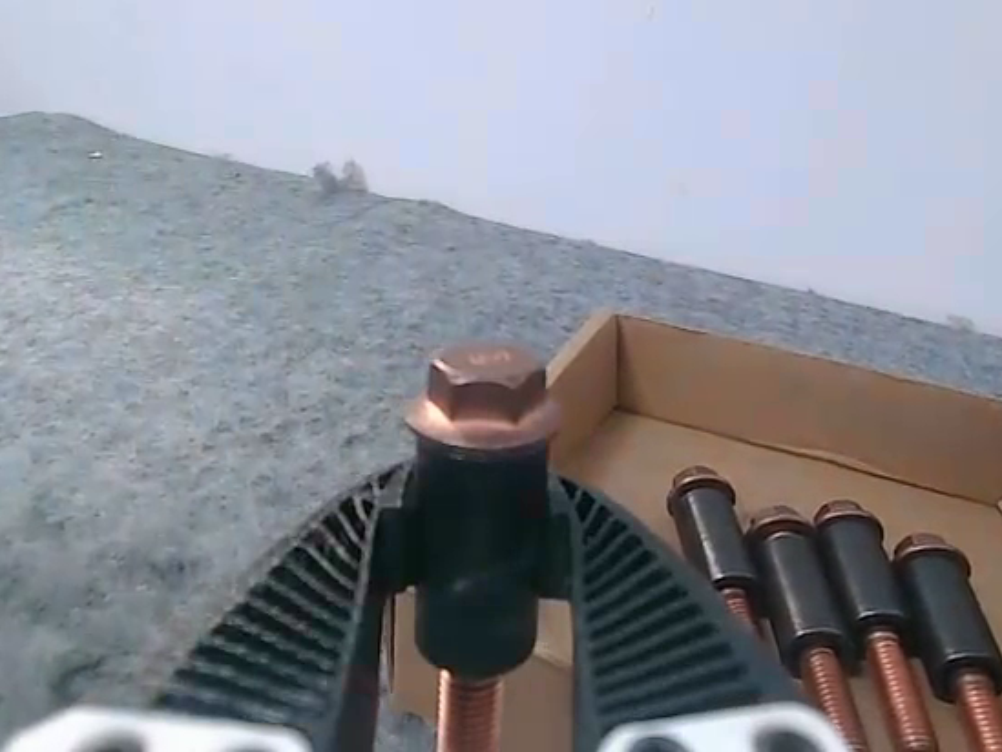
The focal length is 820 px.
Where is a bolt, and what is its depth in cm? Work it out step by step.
Location: (858, 570)
Edges: (856, 634), (907, 618)
Size in the image = √((907 - 856)² + (634 - 618)²) = 53 px
True size ≈ 1.3 cm
Depth = focal length · true size / size in the image = 820 · 1.3 / 53 = 20.1 cm
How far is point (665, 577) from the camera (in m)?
0.10
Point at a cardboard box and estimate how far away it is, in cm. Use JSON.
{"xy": [802, 431], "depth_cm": 28.7}
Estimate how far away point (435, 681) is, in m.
0.18
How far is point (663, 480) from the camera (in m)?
0.28
